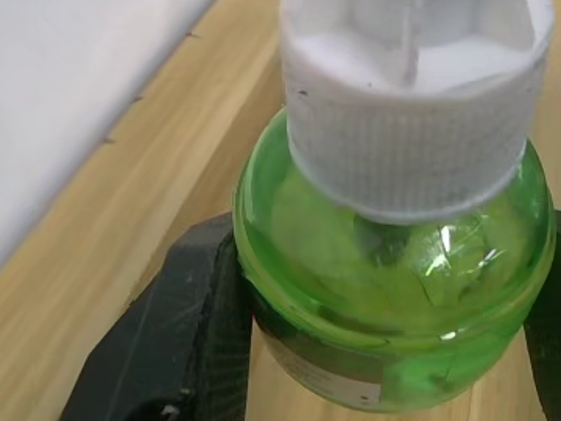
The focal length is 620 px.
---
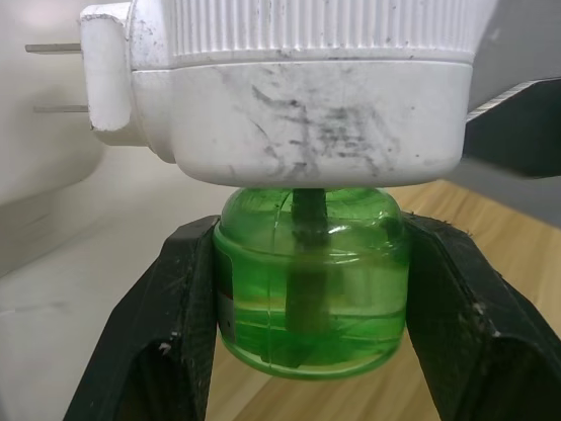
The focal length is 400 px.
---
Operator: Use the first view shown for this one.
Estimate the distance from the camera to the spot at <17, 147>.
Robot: 29.9 cm
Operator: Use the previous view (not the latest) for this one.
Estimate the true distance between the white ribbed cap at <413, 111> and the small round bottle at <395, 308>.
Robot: 2.4 cm
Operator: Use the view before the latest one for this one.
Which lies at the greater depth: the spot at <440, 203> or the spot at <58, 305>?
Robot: The spot at <58, 305>
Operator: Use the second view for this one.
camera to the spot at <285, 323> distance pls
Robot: 7.4 cm
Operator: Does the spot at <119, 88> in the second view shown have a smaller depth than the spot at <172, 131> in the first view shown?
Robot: Yes
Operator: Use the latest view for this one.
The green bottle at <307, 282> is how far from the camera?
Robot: 7.1 cm
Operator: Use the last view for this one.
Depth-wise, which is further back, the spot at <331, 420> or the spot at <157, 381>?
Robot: The spot at <331, 420>
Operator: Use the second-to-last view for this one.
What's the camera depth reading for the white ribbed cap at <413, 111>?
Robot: 5.3 cm
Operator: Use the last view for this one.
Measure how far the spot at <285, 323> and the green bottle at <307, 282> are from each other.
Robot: 0.9 cm
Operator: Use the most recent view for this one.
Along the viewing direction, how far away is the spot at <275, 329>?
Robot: 7.4 cm
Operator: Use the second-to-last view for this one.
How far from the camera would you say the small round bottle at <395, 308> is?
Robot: 6.7 cm
